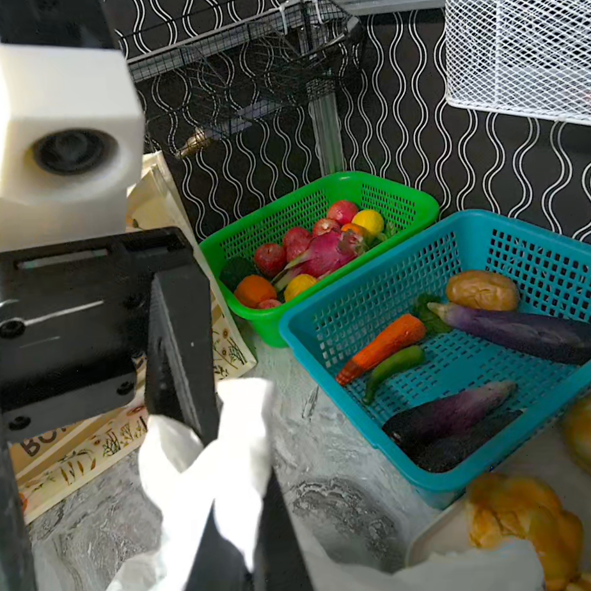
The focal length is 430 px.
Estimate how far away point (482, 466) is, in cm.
33.8
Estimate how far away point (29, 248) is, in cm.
15.2
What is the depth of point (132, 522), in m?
0.48
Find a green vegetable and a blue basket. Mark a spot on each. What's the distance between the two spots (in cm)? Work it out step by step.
Green vegetable: at (407, 356), depth ≈ 54.7 cm
Blue basket: at (574, 282), depth ≈ 51.5 cm
Offset across the image ≈ 21.0 cm
Depth offset = 54.7 − 51.5 = 3.2 cm
Distance = √(offset across the image² + depth offset²) = √(21.0² + 3.2²) = 21.2 cm
